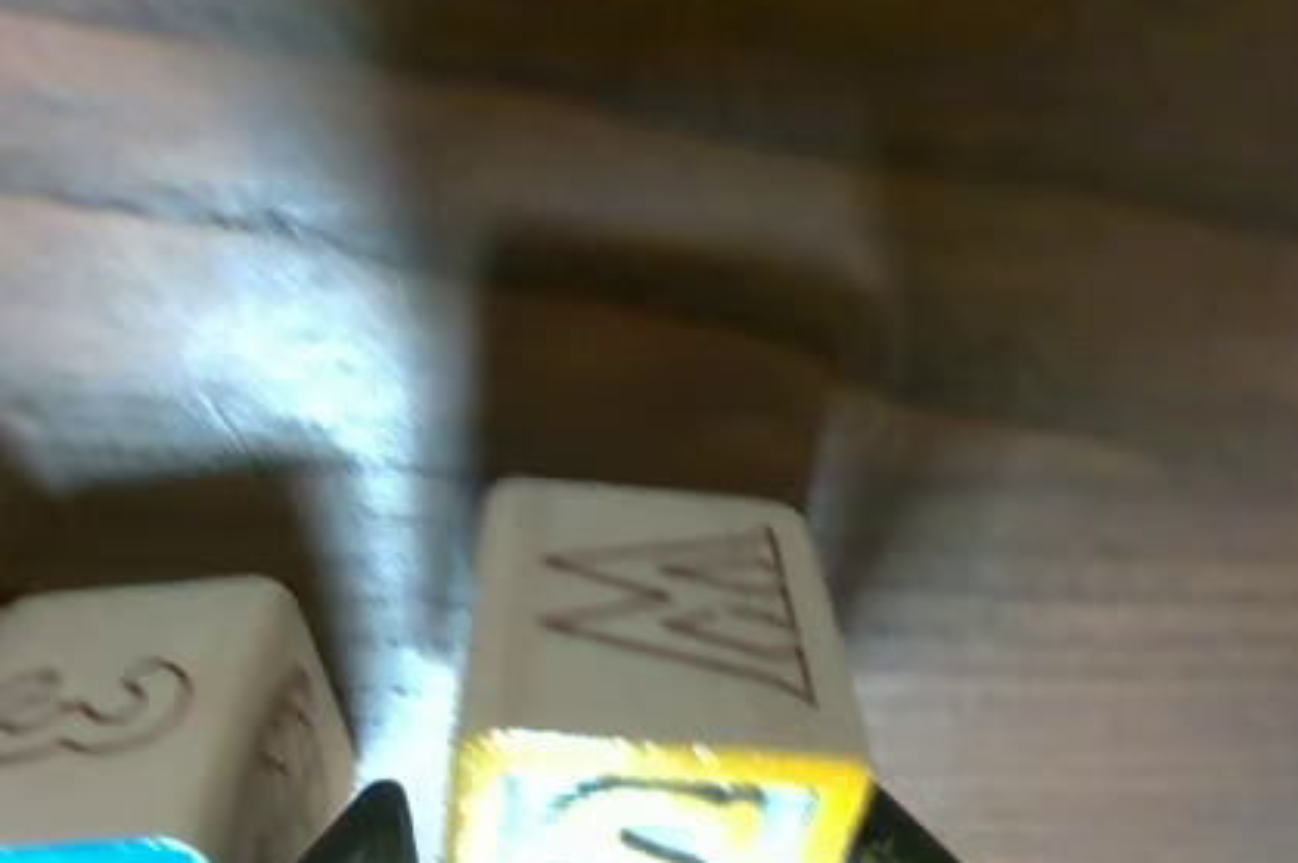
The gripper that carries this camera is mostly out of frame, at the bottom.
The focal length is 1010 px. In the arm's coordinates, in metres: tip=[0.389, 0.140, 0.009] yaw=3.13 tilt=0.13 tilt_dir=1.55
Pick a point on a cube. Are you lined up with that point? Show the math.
Cube: at (662, 780)
Where the gripper would land: (584, 855)
Gap right in the image ≈ 0.006 m
Gap up in the image ≈ 0.025 m
Image right, in the arm's axes = (cos(yaw), sin(yaw)) = (cos(3.13), sin(3.13)) = (-1.000, 0.012)
Image up, in the arm's axes = (-sin(yaw), cos(yaw)) = (-0.012, -1.000)
Move = gap right · image right + gap up · image up = 0.006 · (-1.000, 0.012) + 0.025 · (-0.012, -1.000) = (-0.006, -0.025) m
Target = tip + move = (0.389, 0.140) + (-0.006, -0.025) = (0.383, 0.115) m
Length of the move = √((-0.006)² + (-0.025)²) = 0.026 m
Lined up (within 0.02 m)? 0.026 ≥ 0.02, so no
